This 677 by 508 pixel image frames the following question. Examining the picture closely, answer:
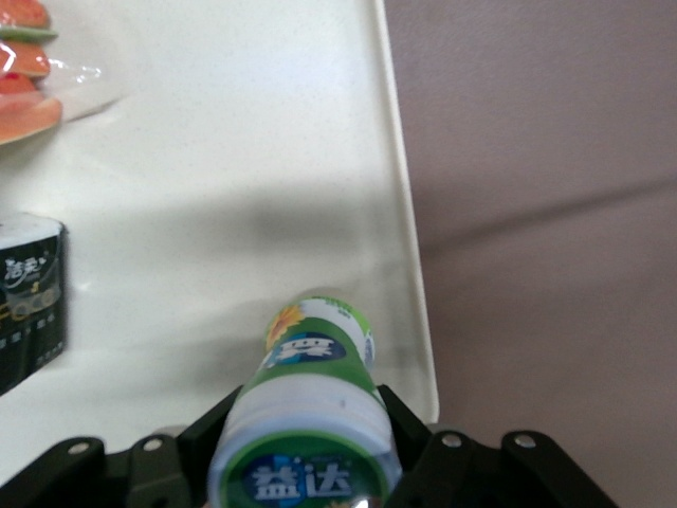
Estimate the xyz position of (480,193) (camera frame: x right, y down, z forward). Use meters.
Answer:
(0.064, -0.029, 0.189)

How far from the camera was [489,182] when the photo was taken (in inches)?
7.39

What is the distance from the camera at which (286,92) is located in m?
0.178

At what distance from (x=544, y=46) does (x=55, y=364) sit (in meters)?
0.289

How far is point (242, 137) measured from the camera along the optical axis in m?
0.184

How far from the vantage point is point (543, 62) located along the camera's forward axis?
0.173 m

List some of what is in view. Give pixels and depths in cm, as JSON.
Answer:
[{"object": "green gum", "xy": [315, 398], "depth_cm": 11.0}]

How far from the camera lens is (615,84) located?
0.571 feet

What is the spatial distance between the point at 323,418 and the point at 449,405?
0.460 feet

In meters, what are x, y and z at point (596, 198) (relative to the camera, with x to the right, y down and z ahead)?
(0.118, -0.026, 0.188)

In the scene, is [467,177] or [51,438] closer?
[467,177]

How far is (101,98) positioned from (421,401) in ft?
0.706

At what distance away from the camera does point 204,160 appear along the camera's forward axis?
0.188 meters

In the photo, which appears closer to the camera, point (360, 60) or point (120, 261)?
point (360, 60)

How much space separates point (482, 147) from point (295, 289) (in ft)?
0.363

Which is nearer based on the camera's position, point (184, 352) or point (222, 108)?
point (222, 108)

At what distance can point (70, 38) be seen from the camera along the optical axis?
0.174 metres

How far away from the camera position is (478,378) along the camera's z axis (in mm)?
217
